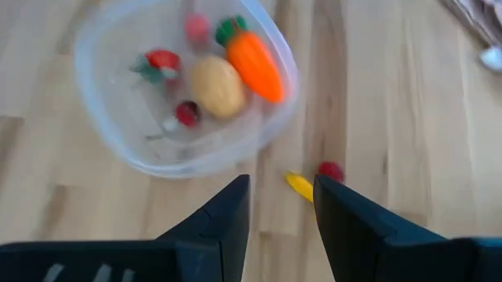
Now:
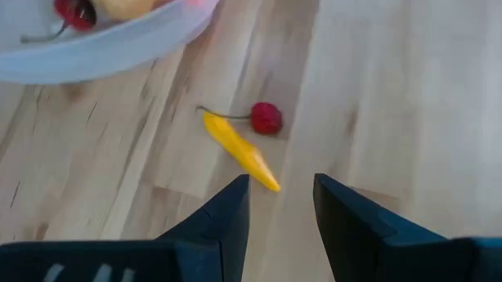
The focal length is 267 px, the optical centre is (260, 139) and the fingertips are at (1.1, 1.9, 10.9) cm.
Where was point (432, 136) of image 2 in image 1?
[439, 167]
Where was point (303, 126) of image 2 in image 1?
[352, 173]
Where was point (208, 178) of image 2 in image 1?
[296, 220]
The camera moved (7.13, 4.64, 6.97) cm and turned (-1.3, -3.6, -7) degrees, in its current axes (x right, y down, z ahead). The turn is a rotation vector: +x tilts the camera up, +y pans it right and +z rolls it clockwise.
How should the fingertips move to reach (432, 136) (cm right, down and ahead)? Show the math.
Same point in image 1: (439, 167)
Lens distortion: small
With the camera's turn undone = (439, 167) rotated by (1.3, 3.6, 7) degrees = (459, 186)
Disparity in y = 186 − 136 = 50 px
Pixels from centre = 186 − 139 = 47 px
Depth = (focal length × move down − pixels from centre × move ahead) / disparity = (267 × 4.64 − 47 × 6.97) / 50 = (1238.88 − 327.59) / 50 = 911.29 / 50 = 18.2 cm
Right of the camera = (x − centre x) × depth / focal length = (432 − 260) × 18.2 / 267 = 11.7 cm
Down from the camera = (y − centre y) × depth / focal length = (136 − 139) × 18.2 / 267 = -0.2 cm
Offset = (right, down, depth) − fingertips = (11.7, -0.2, 18.2) − (1.1, 1.9, 10.9) = (10.6, -2.1, 7.3) cm
Would closing now pinch that exact spot? no
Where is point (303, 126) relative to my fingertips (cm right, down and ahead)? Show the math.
Same point in image 1: (352, 173)
Lens distortion: small
With the camera's turn undone = (352, 173) rotated by (1.3, 3.6, 7) degrees = (366, 180)
Disparity in x = 366 − 303 = 63 px
Pixels from centre = 366 − 260 = 106 px
Depth = (focal length × move right − pixels from centre × move ahead) / disparity = (267 × 7.13 − 106 × 6.97) / 63 = (1903.71 − 738.82) / 63 = 1164.89 / 63 = 18.5 cm
Right of the camera = (x − centre x) × depth / focal length = (303 − 260) × 18.5 / 267 = 3.0 cm
Down from the camera = (y − centre y) × depth / focal length = (126 − 139) × 18.5 / 267 = -0.9 cm
Offset = (right, down, depth) − fingertips = (3.0, -0.9, 18.5) − (1.1, 1.9, 10.9) = (1.9, -2.8, 7.6) cm
Would closing now pinch that exact spot? no
